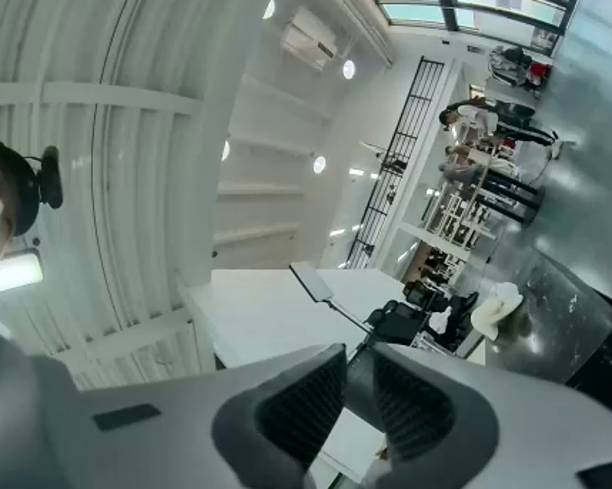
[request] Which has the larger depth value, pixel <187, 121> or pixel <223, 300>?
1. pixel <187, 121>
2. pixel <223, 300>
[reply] 2. pixel <223, 300>
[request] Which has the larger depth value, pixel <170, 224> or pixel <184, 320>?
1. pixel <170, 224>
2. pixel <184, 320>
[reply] 2. pixel <184, 320>
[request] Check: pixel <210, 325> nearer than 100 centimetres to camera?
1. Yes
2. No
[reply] 2. No
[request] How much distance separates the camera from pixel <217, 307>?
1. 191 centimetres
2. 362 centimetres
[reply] 1. 191 centimetres
